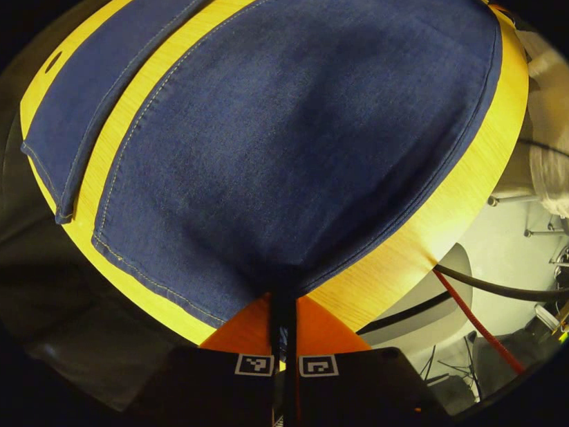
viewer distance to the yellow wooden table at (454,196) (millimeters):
113
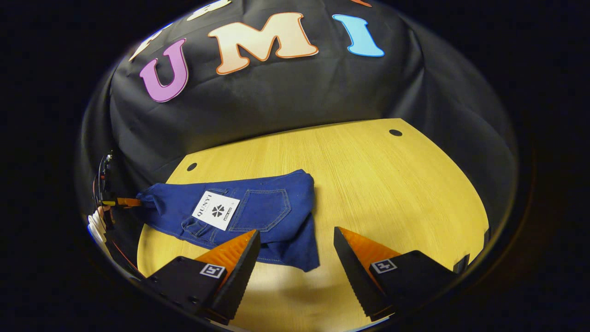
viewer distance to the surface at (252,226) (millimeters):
243
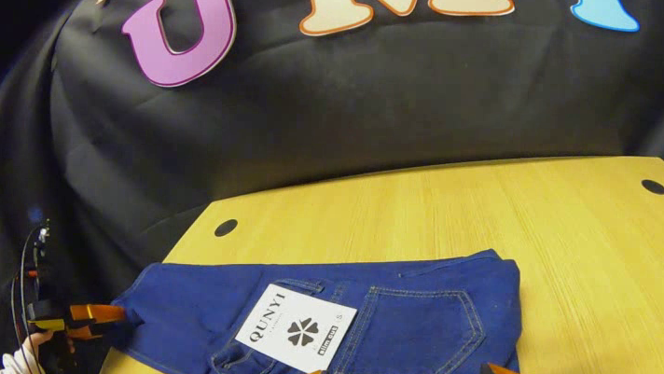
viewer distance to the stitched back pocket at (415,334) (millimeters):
217
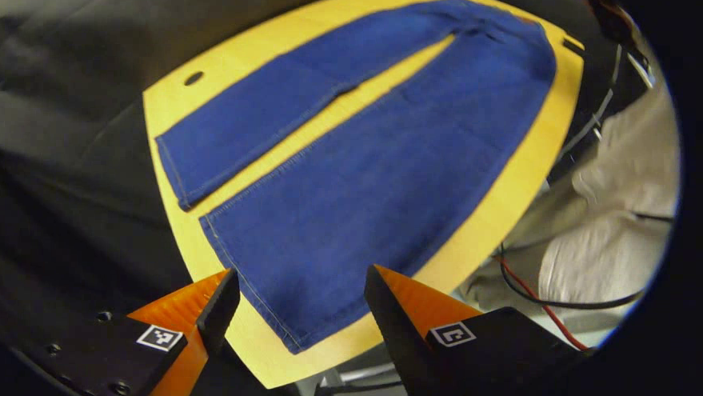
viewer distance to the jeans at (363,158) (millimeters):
277
